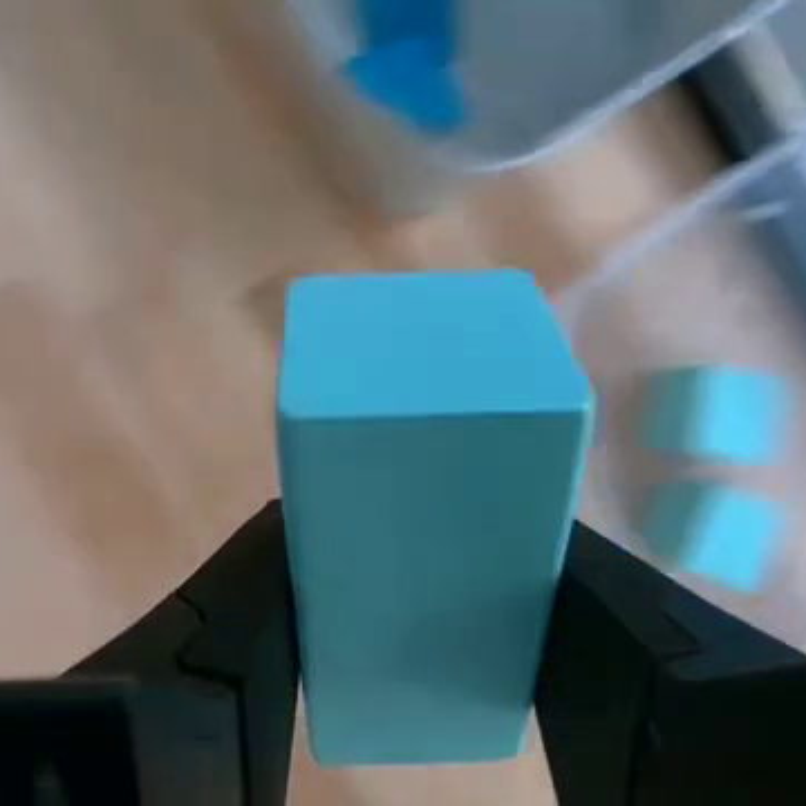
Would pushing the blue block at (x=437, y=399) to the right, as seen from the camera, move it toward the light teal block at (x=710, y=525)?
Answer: yes
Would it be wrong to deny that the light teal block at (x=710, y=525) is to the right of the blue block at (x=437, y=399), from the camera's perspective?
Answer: yes
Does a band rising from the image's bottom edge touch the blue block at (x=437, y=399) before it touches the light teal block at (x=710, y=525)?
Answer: no
